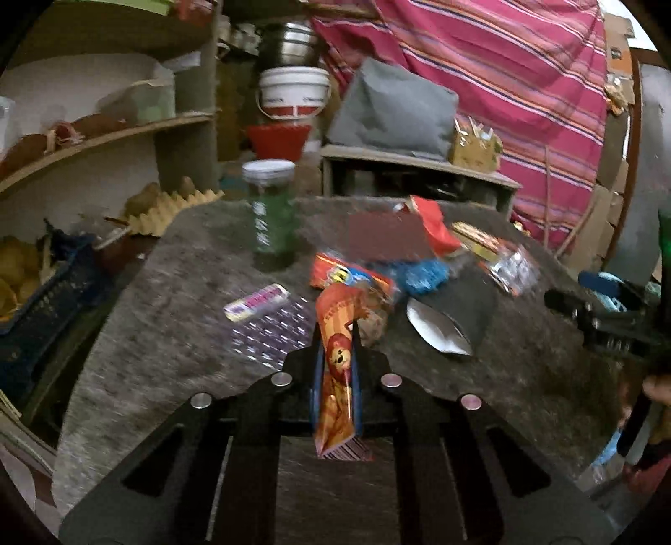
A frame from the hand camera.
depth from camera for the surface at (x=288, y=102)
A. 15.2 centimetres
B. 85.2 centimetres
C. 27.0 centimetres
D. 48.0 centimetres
B.
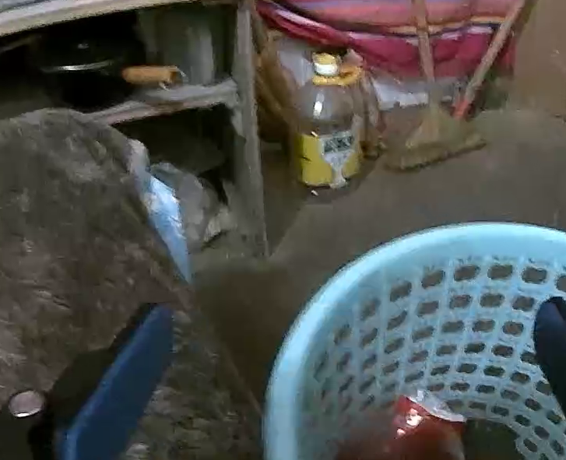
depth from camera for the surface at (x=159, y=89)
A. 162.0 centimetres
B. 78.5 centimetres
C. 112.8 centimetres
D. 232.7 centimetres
B.
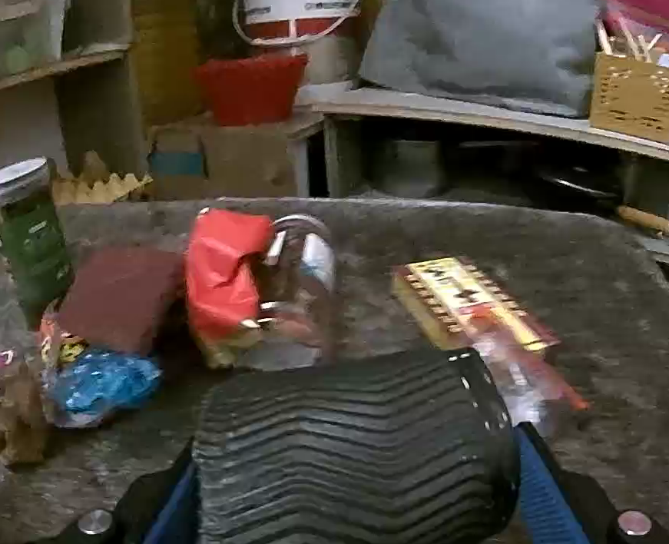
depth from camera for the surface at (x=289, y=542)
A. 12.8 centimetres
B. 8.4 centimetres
B.
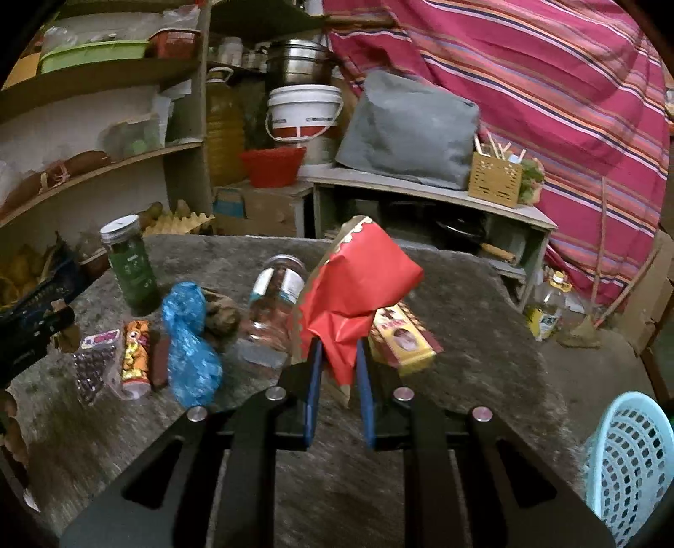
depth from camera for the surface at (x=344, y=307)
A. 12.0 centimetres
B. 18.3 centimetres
A.
